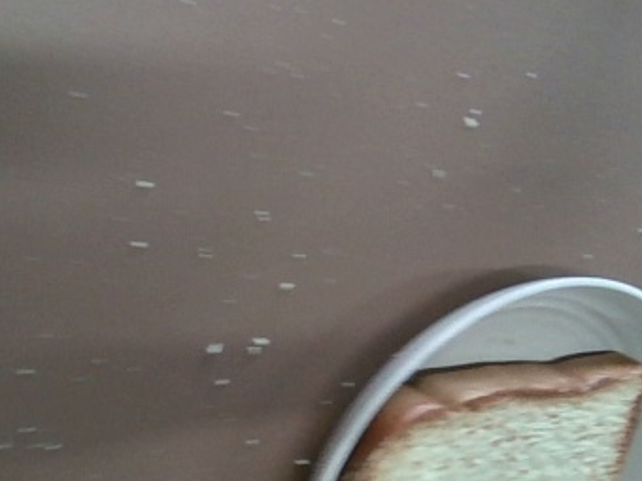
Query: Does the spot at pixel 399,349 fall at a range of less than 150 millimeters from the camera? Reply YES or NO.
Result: NO
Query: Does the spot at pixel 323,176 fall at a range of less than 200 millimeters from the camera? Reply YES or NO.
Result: NO
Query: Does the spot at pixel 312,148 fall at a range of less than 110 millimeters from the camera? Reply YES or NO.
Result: NO
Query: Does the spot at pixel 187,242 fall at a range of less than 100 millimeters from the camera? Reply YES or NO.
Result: NO
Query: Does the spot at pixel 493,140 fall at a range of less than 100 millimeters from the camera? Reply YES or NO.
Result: NO
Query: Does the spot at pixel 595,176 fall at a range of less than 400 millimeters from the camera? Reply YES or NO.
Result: YES
